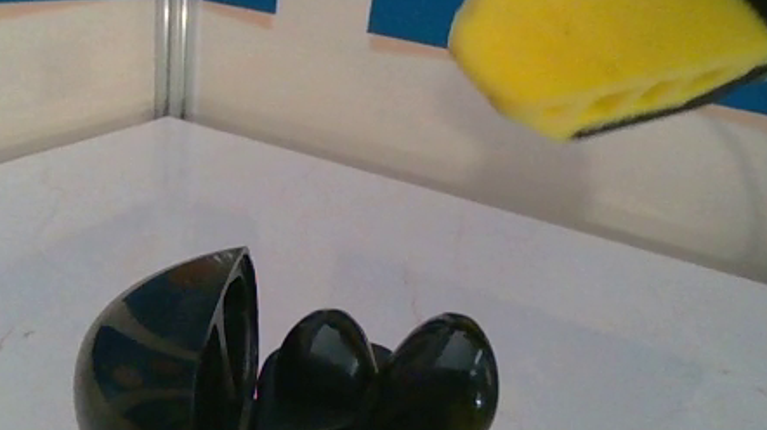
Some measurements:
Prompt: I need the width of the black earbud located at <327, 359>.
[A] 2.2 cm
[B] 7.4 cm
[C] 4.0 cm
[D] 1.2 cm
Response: D

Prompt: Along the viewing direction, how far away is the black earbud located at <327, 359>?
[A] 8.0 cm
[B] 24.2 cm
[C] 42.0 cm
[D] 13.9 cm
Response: A

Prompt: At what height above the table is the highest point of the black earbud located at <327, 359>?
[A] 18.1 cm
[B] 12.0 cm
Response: A

